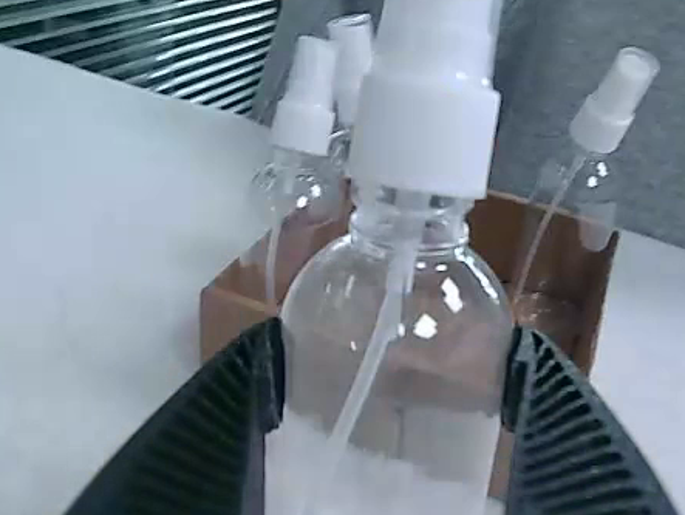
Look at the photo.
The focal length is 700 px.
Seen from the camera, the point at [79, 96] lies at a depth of 55.1 centimeters.
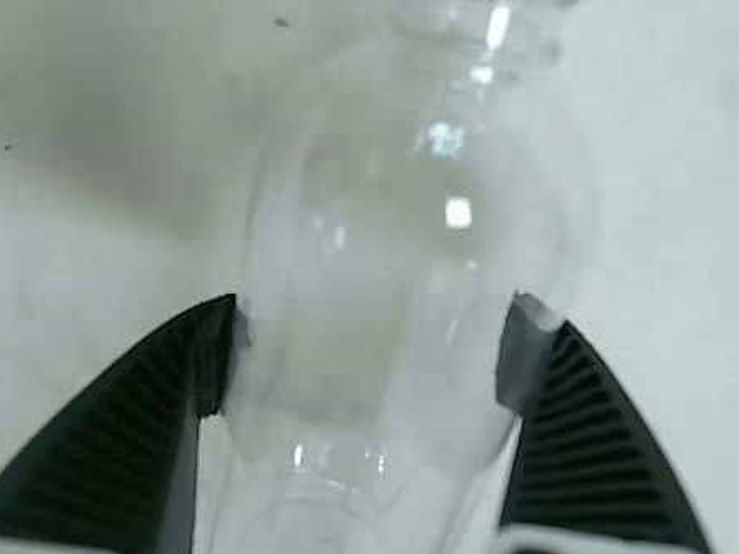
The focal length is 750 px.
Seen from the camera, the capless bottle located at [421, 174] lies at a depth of 12.0 centimeters.
